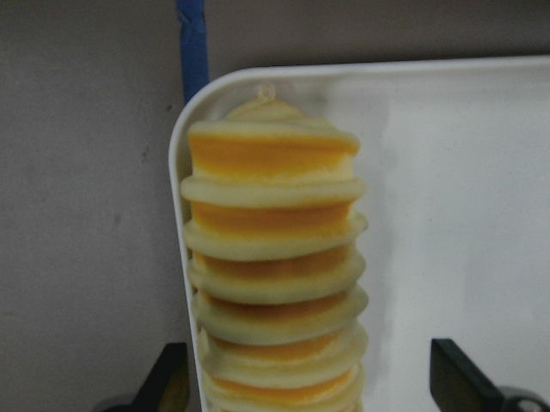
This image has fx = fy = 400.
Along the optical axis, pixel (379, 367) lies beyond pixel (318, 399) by 5 centimeters.
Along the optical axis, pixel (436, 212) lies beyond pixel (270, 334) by 3 centimeters.
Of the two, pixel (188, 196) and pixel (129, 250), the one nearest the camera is pixel (188, 196).
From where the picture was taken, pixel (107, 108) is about 15 centimeters away.
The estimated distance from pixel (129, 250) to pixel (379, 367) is 13 centimeters.
